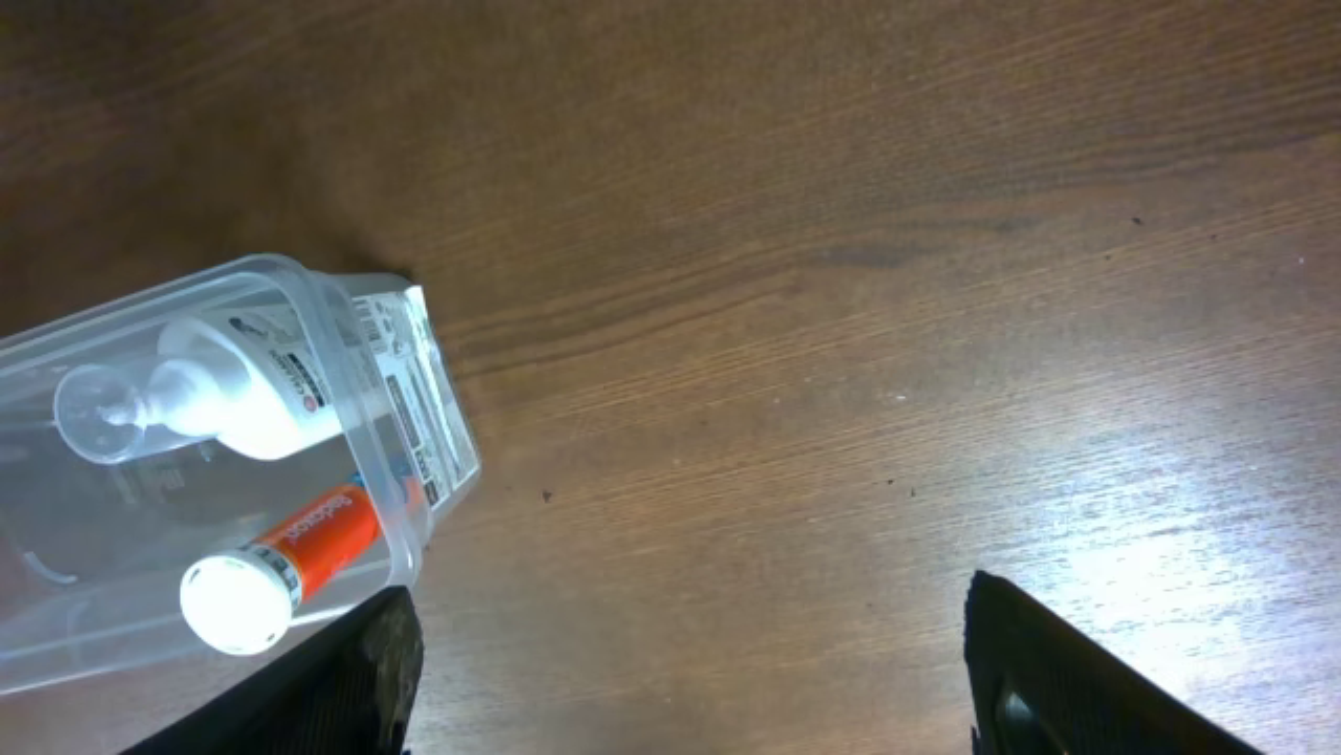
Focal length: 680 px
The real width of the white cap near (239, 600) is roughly 3 centimeters.
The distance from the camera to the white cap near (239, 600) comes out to 20 centimeters.
